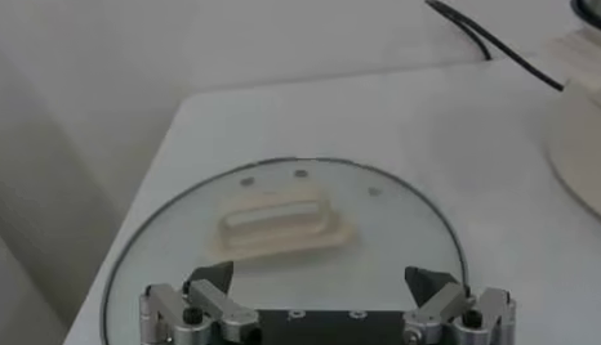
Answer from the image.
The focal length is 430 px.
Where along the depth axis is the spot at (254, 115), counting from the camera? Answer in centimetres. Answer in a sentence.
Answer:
The spot at (254, 115) has a depth from the camera of 55.7cm.
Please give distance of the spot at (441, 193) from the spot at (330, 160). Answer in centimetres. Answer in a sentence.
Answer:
The actual distance between the spot at (441, 193) and the spot at (330, 160) is close to 11.7cm.
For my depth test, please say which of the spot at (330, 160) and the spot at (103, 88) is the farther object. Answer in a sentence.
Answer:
Comparing the spot at (103, 88) and the spot at (330, 160), the more distant object is the spot at (103, 88).
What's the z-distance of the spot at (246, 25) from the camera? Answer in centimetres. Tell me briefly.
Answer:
The spot at (246, 25) sits 58.7cm from the camera.
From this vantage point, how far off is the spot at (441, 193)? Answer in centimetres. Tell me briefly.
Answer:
The spot at (441, 193) is at a depth of 39.4cm.
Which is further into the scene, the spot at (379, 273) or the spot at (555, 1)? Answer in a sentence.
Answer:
Comparing how far the spot at (379, 273) and the spot at (555, 1) are from the camera, the farther is the spot at (555, 1).
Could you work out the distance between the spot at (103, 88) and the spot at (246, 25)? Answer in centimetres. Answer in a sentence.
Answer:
Between the spot at (103, 88) and the spot at (246, 25), the distance is 24.1cm.
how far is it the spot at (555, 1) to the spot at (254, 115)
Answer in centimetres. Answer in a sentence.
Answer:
The spot at (555, 1) and the spot at (254, 115) sit about 44.1cm from each other.
